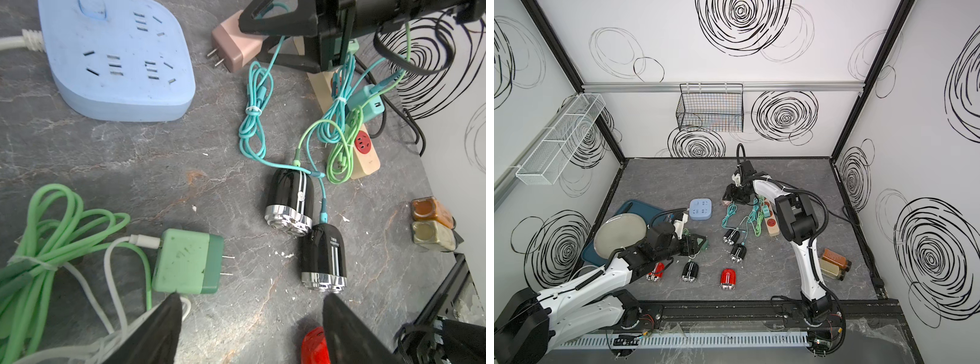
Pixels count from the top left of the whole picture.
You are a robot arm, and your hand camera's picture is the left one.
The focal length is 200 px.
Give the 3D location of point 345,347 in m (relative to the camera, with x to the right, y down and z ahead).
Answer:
(0.038, 0.057, 0.072)

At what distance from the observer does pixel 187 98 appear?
7.07 inches

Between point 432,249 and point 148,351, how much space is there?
563 millimetres

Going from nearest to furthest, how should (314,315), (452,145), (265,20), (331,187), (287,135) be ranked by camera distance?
(265,20), (314,315), (287,135), (331,187), (452,145)

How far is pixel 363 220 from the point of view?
32.2 cm

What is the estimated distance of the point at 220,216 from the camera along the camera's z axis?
0.20 m

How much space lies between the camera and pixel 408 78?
587 mm

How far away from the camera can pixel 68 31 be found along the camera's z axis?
5.70 inches

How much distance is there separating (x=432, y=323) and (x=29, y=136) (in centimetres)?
56.7

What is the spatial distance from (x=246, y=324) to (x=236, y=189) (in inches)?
4.71

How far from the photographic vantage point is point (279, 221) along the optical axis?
20.4cm

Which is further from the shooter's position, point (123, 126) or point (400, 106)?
point (400, 106)

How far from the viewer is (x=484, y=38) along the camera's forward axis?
45.6 centimetres

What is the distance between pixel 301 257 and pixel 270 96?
19.5 cm

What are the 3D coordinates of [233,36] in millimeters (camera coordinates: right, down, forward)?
(-10, -151, 229)

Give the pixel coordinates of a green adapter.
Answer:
(187, 266)

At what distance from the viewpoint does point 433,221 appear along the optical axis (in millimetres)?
373

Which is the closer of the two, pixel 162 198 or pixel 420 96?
pixel 162 198

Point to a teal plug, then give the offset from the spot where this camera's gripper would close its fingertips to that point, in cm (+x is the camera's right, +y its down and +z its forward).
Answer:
(372, 105), offset (17.0, -14.9, 17.3)
